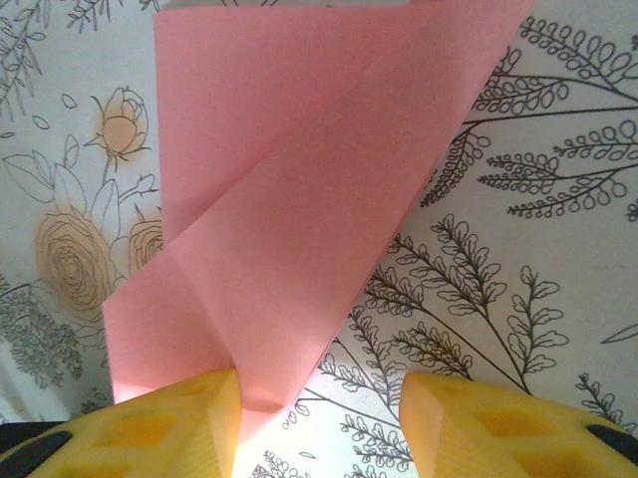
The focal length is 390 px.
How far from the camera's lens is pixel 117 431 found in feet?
0.218

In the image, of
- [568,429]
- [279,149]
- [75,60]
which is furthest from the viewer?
[75,60]

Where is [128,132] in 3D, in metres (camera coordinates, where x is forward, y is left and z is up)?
(0.106, 0.053, 0.029)

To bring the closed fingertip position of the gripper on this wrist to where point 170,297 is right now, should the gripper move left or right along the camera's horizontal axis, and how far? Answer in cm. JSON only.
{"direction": "left", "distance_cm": 4.1}

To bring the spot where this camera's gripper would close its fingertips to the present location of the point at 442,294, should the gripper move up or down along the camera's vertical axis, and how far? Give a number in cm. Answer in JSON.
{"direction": "up", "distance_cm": 2.4}

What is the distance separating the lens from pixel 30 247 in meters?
0.138

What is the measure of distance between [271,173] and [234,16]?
0.035 metres

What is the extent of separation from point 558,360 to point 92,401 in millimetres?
156

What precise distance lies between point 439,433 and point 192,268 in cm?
6.7

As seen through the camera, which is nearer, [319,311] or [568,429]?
[568,429]

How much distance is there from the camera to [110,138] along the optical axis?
4.30 inches

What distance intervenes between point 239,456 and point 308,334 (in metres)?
0.051

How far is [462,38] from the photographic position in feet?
0.224

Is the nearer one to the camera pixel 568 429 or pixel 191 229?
pixel 568 429

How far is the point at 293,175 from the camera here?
8.3 cm

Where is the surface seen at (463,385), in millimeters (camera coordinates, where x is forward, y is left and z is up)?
(79, -29, -30)

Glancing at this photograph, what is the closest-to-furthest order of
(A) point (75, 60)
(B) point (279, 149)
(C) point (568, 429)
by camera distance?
(C) point (568, 429) < (B) point (279, 149) < (A) point (75, 60)

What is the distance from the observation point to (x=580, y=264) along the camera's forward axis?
2.77 inches

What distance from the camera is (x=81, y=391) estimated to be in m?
0.148

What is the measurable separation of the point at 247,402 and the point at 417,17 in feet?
0.328

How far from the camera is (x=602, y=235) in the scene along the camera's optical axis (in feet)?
0.223

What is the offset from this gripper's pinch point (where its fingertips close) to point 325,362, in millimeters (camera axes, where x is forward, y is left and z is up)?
(5, 0, 4)

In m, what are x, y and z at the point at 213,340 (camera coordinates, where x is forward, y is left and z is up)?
(0.102, 0.028, -0.027)

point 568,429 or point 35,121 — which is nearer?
point 568,429

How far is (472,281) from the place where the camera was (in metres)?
0.079

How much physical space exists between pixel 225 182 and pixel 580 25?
2.96 inches

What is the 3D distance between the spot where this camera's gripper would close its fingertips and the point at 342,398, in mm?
9
